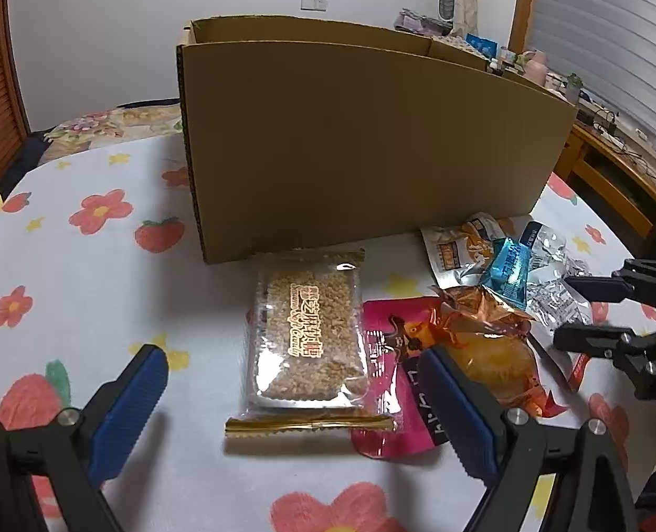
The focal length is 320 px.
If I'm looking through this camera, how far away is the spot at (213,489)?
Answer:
The spot at (213,489) sits about 0.095 m away.
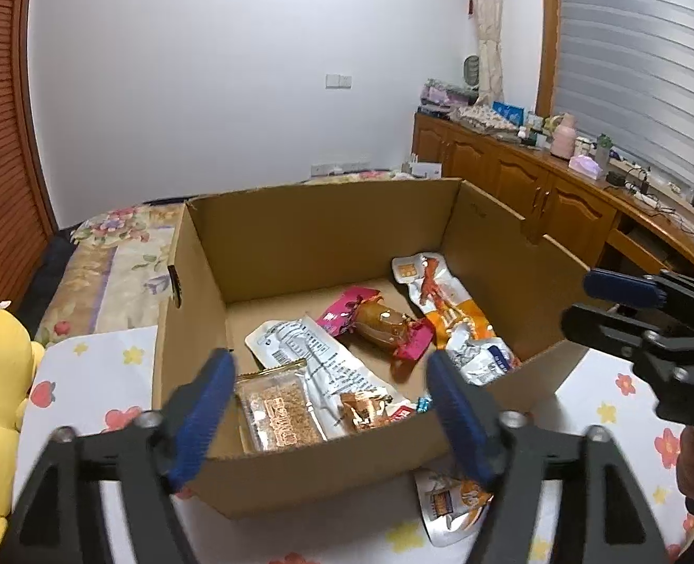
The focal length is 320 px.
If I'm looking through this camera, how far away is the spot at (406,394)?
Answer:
The spot at (406,394) sits about 0.255 m away.
